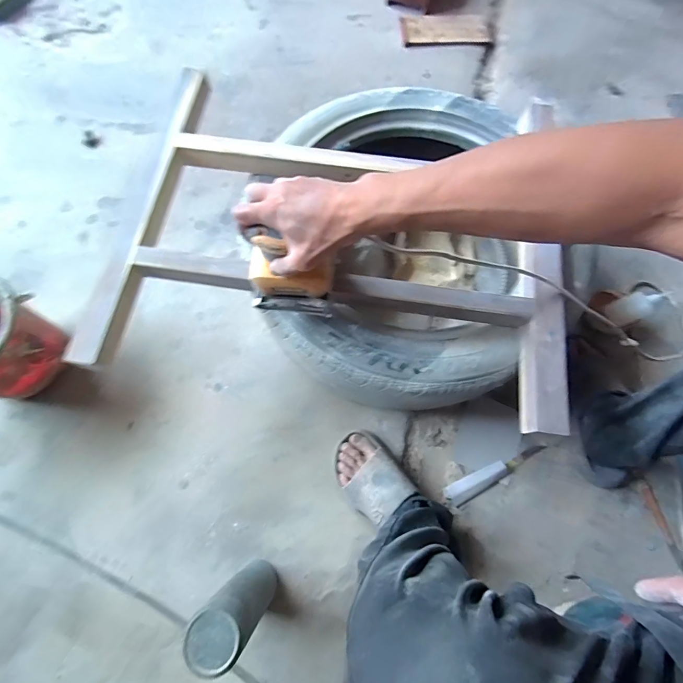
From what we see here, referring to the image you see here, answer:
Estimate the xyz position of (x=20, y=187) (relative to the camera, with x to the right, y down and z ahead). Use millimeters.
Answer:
(-805, -386, 900)

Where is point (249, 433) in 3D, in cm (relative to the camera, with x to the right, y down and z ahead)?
(-17.7, 17.6, 68.7)

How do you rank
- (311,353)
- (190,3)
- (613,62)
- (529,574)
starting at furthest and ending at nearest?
(190,3) > (613,62) > (529,574) > (311,353)

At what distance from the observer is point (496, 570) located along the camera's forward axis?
23.77 inches

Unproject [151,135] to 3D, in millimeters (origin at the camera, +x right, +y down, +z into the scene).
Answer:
(-478, -518, 901)

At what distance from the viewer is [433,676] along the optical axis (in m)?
0.178

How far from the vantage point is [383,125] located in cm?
68.5

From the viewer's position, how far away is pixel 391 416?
0.683 metres

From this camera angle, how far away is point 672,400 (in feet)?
1.741

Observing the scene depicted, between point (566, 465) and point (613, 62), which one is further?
point (613, 62)

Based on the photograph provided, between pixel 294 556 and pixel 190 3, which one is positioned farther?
pixel 190 3

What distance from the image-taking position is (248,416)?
0.696m

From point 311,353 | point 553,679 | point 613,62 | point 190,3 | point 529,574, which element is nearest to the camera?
point 553,679

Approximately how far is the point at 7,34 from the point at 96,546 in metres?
1.521

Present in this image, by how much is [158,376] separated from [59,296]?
30.6 centimetres

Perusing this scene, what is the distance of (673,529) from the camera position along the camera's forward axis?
62.9 centimetres

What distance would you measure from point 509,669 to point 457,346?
381 mm

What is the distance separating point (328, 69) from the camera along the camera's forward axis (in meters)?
1.020

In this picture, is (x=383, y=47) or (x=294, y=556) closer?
(x=294, y=556)

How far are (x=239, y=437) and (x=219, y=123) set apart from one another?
837mm

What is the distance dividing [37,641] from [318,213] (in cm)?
81.1

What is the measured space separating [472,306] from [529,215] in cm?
24.3

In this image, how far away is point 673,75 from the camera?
1.005 metres
